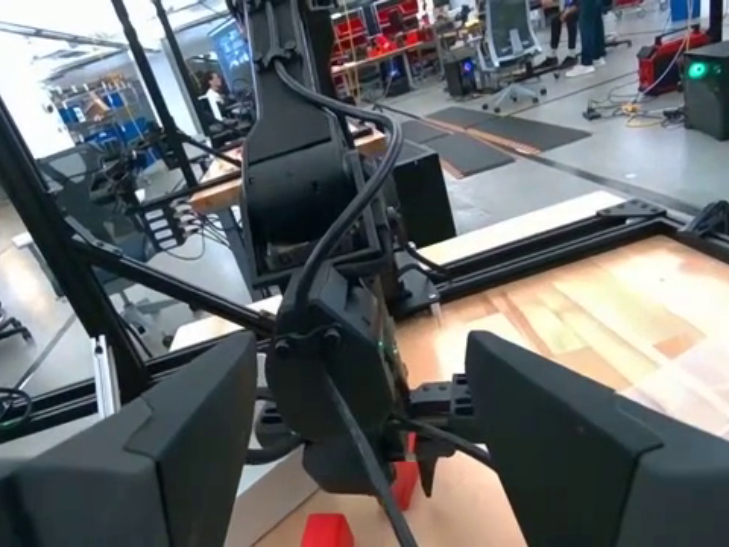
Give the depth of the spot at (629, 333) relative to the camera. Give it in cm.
51.0 centimeters
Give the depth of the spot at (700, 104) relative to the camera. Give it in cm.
322.7 centimeters
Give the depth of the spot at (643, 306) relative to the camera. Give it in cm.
54.3 centimeters
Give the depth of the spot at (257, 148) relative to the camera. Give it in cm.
29.1 centimeters
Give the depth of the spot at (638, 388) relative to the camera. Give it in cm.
44.1 centimeters
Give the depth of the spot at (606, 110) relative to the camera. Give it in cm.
406.5 centimeters
